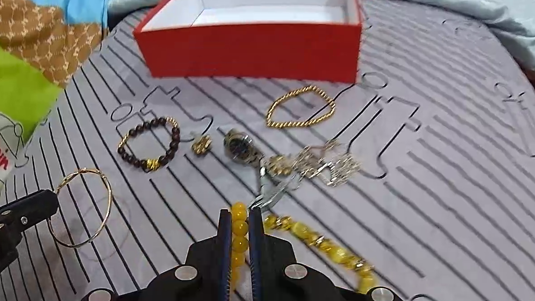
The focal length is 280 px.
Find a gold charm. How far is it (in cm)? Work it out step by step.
Position in the image: (310, 87)
Endpoints: (265, 118), (333, 98)
Apparent size = √((333 - 265)² + (118 - 98)²) = 71 px
Physical size ≈ 6.5 cm
Distance = focal length · physical size / apparent size = 280 · 6.5 / 71 = 25.6 cm
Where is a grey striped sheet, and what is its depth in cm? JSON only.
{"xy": [463, 204], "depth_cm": 16.2}
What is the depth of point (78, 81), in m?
0.35
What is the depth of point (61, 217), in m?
0.22
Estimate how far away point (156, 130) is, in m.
0.26
